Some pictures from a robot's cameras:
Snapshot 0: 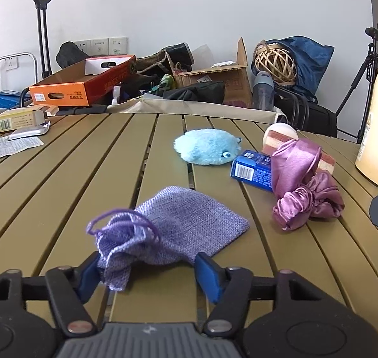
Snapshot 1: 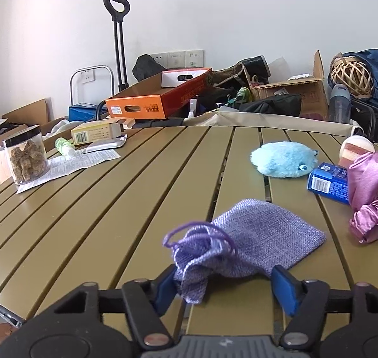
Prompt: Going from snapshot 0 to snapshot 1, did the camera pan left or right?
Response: left

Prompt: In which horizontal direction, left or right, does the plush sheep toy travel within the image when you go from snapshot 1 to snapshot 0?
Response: left

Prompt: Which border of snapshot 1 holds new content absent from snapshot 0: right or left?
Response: left

